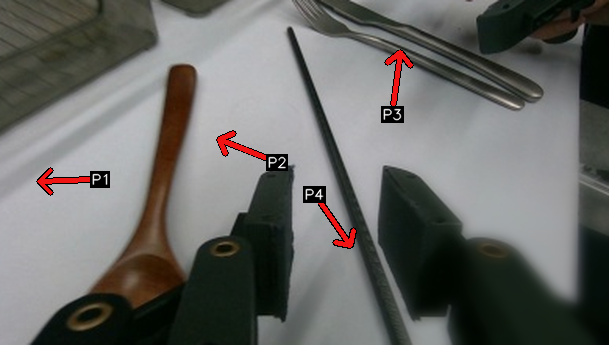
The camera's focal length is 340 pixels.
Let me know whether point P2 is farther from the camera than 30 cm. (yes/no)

No.

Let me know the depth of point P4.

About 14.8 cm.

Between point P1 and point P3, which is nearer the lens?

Point P1.

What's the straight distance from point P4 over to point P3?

About 15.6 cm.

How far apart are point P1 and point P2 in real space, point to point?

About 8.0 cm.

